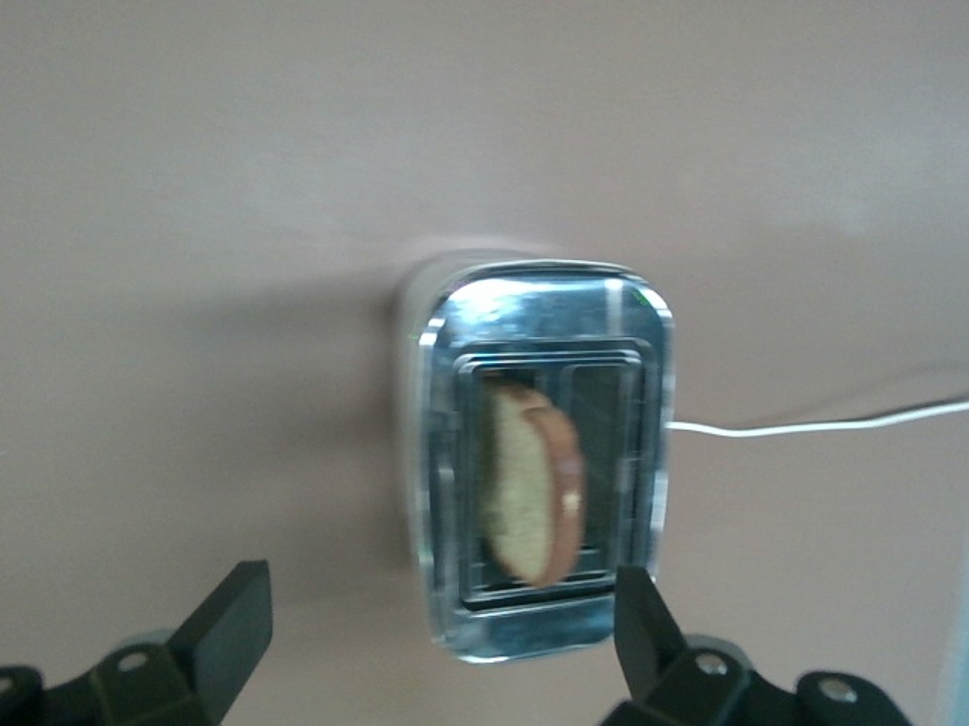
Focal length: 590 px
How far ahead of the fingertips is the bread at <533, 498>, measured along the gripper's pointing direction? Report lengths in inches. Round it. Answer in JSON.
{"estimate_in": 6}
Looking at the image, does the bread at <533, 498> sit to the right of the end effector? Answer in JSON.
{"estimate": true}
